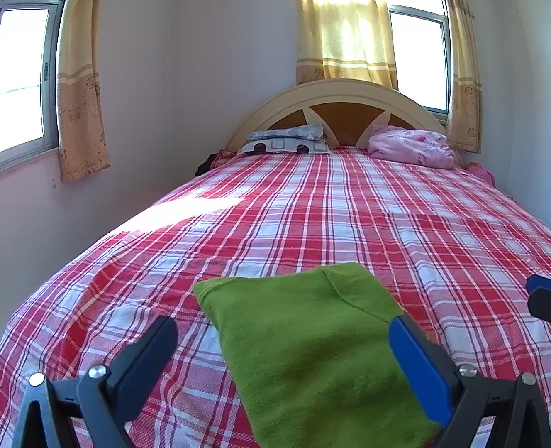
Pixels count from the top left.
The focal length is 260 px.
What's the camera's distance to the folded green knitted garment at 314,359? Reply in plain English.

The distance between the camera and the folded green knitted garment at 314,359 comes out to 205 mm.

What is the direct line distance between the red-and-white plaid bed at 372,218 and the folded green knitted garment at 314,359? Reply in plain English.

A string stretched from the red-and-white plaid bed at 372,218 to the folded green knitted garment at 314,359 would measure 472 mm.

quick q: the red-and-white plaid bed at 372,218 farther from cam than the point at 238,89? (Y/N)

N.

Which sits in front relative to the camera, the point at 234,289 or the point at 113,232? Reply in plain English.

Of the point at 234,289 and the point at 113,232, the one in front from the camera's view is the point at 234,289.

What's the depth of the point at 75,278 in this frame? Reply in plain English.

Looking through the camera, the point at 75,278 is about 395 mm away.

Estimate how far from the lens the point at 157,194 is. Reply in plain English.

Looking through the camera, the point at 157,194 is about 1813 mm away.

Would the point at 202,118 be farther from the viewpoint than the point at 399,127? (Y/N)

Y.

